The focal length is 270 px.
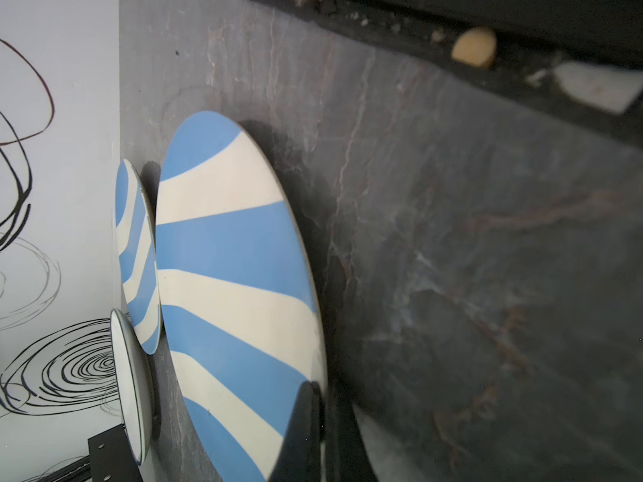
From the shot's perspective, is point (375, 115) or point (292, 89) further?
point (292, 89)

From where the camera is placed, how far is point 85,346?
57.8cm

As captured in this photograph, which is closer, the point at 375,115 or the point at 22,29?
the point at 375,115

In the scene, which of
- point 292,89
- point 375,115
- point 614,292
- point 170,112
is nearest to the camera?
point 614,292

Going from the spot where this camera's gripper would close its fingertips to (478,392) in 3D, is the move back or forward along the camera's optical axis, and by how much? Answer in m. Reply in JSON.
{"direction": "back", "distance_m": 0.028}

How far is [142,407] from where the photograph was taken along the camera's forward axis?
316 millimetres

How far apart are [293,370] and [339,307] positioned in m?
0.036

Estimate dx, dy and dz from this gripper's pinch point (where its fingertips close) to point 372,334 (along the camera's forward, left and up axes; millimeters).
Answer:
(-7, -16, 22)

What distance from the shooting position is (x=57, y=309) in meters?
0.493

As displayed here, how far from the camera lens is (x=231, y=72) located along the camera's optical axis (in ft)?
0.446

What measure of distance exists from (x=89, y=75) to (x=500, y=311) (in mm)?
475

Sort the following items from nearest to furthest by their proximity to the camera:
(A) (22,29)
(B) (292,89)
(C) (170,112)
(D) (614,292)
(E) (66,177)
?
1. (D) (614,292)
2. (B) (292,89)
3. (C) (170,112)
4. (A) (22,29)
5. (E) (66,177)

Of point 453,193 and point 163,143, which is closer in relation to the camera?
point 453,193

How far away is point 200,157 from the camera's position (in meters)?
0.151

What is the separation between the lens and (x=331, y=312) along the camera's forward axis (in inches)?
3.98

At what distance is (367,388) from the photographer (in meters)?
0.093

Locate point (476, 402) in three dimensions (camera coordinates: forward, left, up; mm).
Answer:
(67, -39, -38)

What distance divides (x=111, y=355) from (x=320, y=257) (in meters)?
0.760

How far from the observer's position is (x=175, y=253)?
7.68 inches

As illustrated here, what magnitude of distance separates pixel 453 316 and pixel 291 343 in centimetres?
6.6

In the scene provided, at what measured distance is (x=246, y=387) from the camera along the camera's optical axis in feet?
0.473

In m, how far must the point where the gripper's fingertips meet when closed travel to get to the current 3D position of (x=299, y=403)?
0.017

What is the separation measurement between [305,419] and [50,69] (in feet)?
1.493

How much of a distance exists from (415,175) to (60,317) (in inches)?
27.10

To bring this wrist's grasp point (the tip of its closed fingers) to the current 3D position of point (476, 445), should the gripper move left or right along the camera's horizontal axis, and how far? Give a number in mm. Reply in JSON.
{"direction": "right", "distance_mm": 39}

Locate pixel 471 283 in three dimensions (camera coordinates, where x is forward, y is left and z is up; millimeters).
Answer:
(66, -36, -10)

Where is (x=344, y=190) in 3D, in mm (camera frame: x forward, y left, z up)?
(91, -8, 16)
